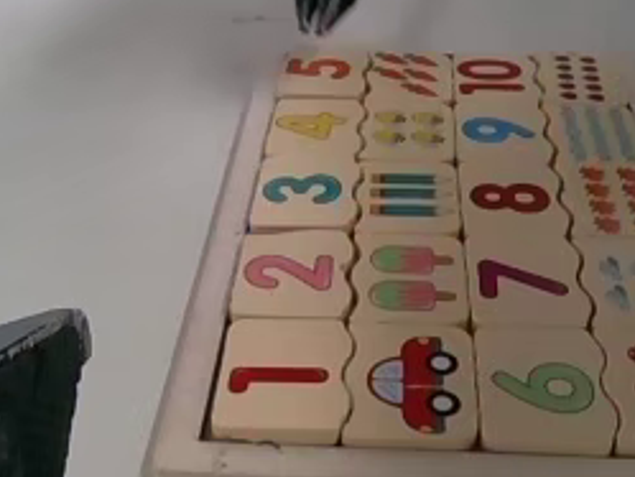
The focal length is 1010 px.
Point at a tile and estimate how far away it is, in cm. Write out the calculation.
Position in the image: (411, 373)
Endpoints: (348, 386), (475, 386)
Size in pixels = 475 - 348 = 127 px
True size ≈ 2.7 cm
Depth = focal length · true size / size in pixels = 1010 · 2.7 / 127 = 21.5 cm
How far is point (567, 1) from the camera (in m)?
0.40
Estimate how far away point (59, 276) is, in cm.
25.3
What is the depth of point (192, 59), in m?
0.35
